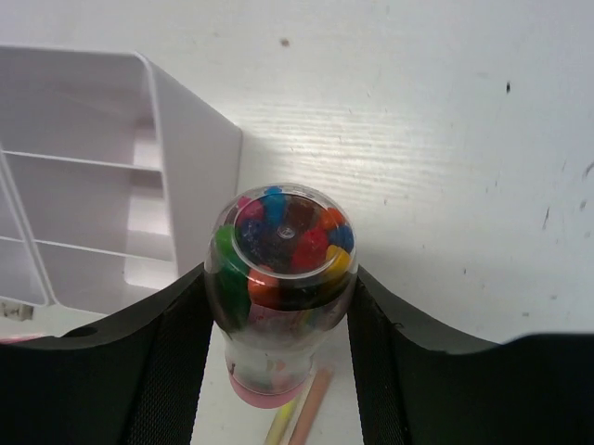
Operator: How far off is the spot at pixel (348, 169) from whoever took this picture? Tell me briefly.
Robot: The z-distance from the camera to the spot at pixel (348, 169) is 27.2 cm.
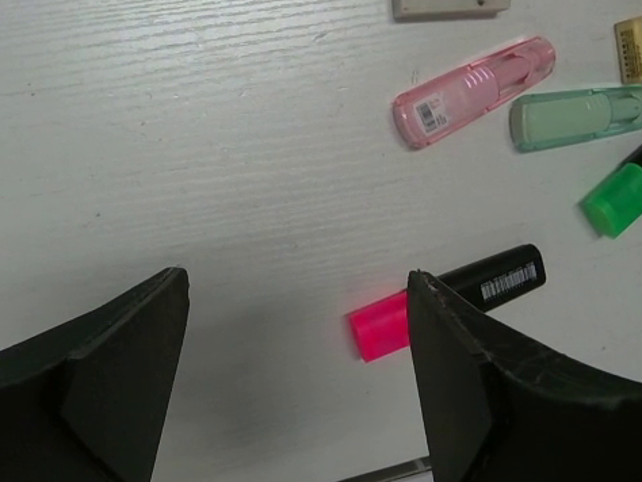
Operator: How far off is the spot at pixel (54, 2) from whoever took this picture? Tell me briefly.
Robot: The z-distance from the camera to the spot at pixel (54, 2) is 21.3 cm.
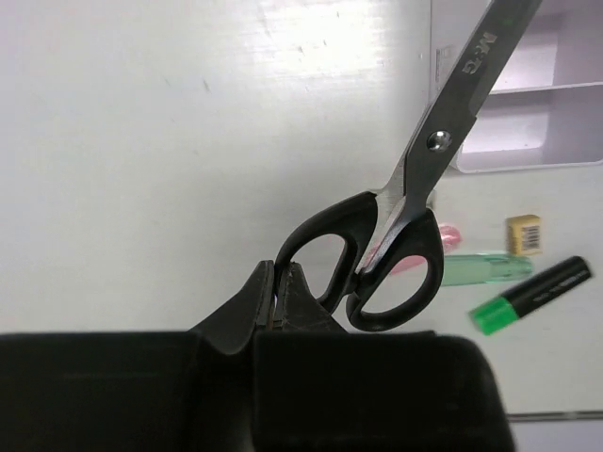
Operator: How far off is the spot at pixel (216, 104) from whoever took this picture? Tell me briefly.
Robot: The z-distance from the camera to the spot at pixel (216, 104) is 29.6 cm.
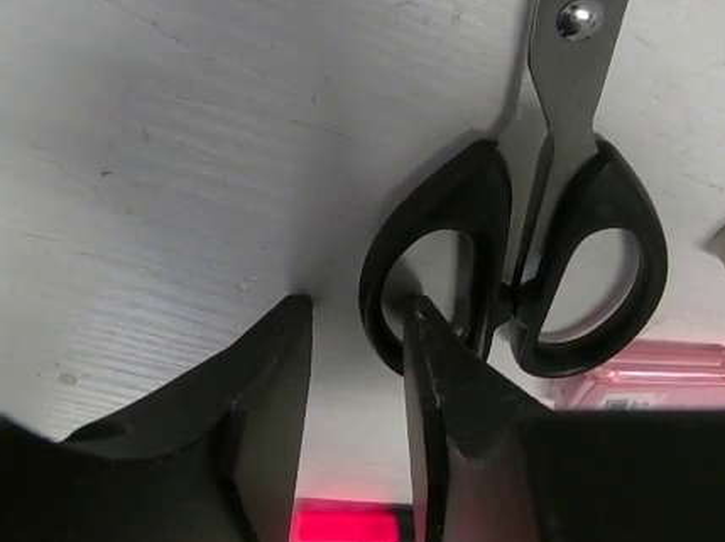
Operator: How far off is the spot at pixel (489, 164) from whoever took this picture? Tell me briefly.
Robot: The z-distance from the camera to the spot at pixel (489, 164) is 11.8 cm.
